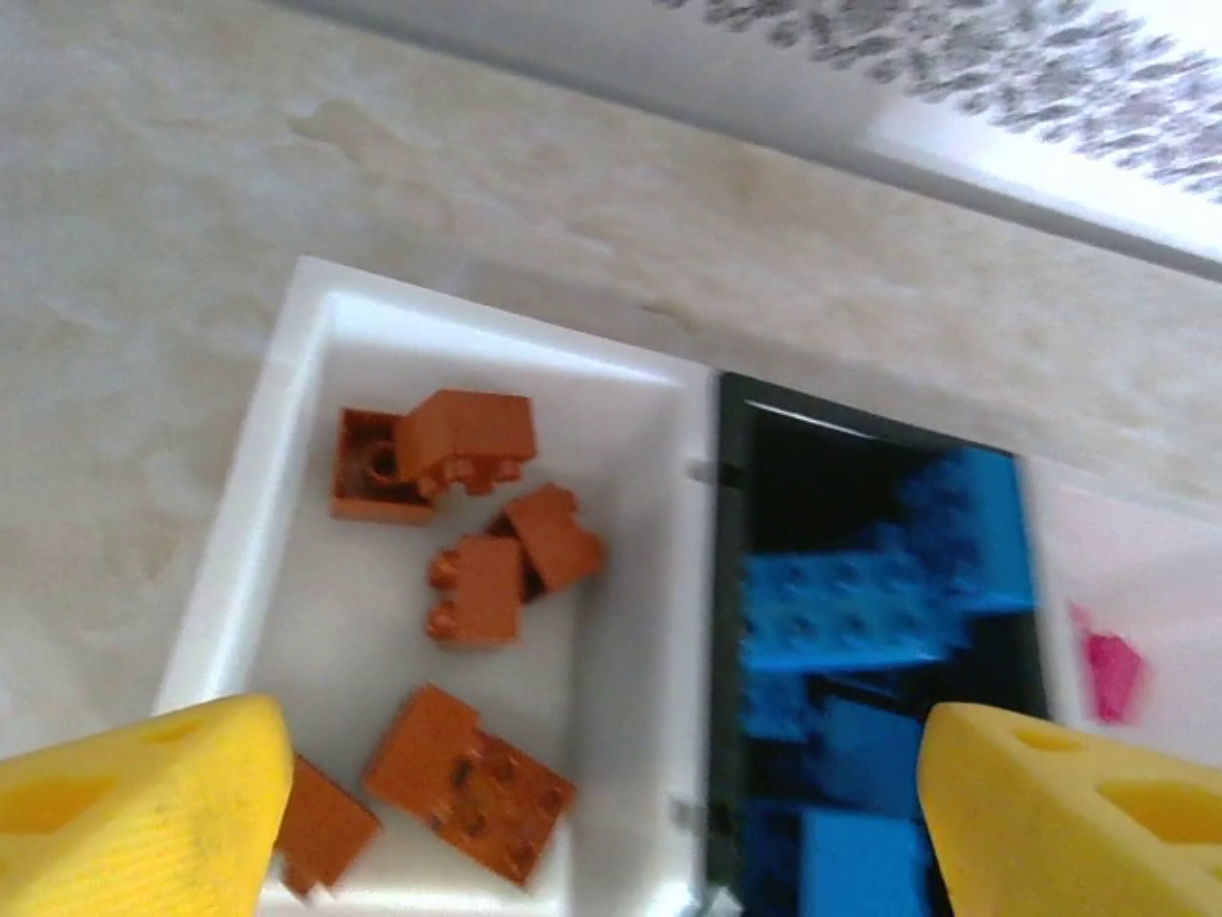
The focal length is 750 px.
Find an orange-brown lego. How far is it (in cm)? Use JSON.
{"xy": [464, 438], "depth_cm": 21.4}
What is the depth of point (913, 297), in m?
0.391
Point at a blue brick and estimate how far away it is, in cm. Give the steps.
Location: (850, 610)
Opposite edges: (840, 552), (844, 669)
Span in pixels = √((844 − 840)² + (669 − 552)²) = 117 px
Real span ≈ 3.4 cm
Distance from the camera = focal length × real span / span in pixels = 750 × 3.4 / 117 = 21.8 cm
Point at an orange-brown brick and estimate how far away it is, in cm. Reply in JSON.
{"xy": [329, 826], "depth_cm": 19.1}
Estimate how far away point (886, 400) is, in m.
0.358
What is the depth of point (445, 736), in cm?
20.9
